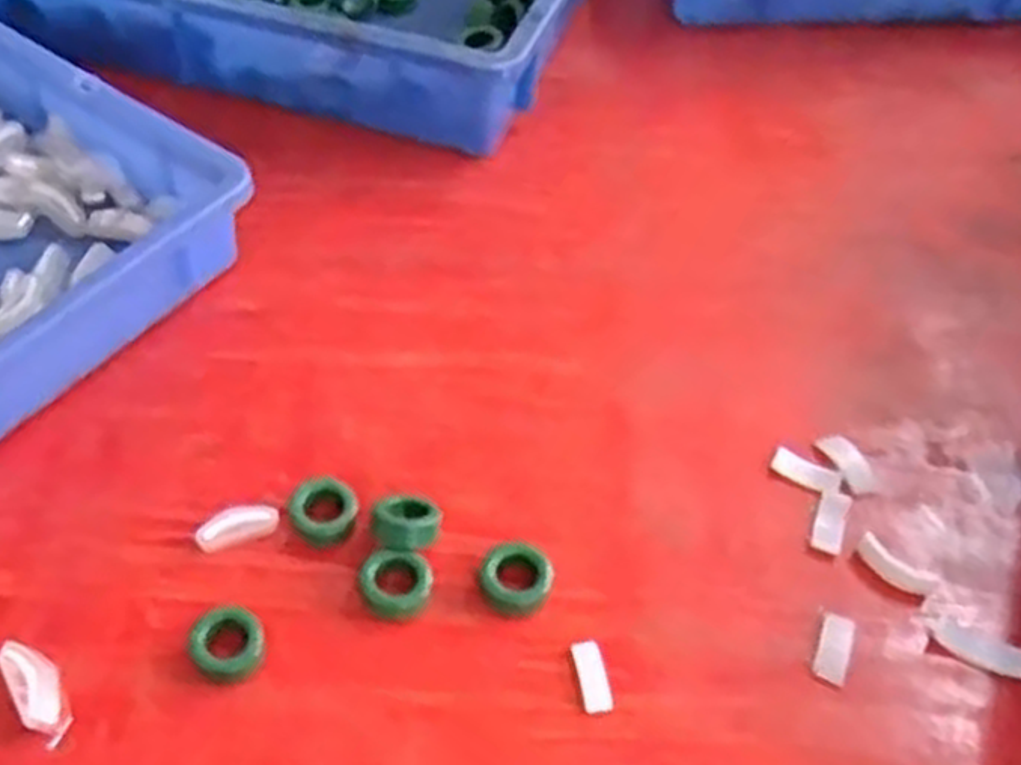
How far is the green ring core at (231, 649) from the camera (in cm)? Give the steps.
Edge pixels: (187, 644), (265, 644)
Physical size ≈ 3.3 cm
Size in the image = 265 − 187 = 78 px
Focal length ≈ 1140 px
Distance from the camera = focal length × physical size / size in the image = 1140 × 3.3 / 78 = 48.2 cm
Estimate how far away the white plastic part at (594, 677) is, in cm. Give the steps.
Edge pixels: (582, 641), (600, 715)
Physical size ≈ 3.1 cm
Size in the image = √((600 − 582)² + (715 − 641)²) = 76 px
Distance from the camera = focal length × physical size / size in the image = 1140 × 3.1 / 76 = 46.5 cm
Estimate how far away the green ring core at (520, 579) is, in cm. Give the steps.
Edge pixels: (477, 579), (553, 579)
Physical size ≈ 3.2 cm
Size in the image = 553 − 477 = 76 px
Distance from the camera = focal length × physical size / size in the image = 1140 × 3.2 / 76 = 48.0 cm
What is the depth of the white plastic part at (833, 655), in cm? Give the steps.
Edge pixels: (842, 615), (825, 683)
Physical size ≈ 2.9 cm
Size in the image = √((842 − 825)² + (683 − 615)²) = 70 px
Distance from the camera = focal length × physical size / size in the image = 1140 × 2.9 / 70 = 47.2 cm
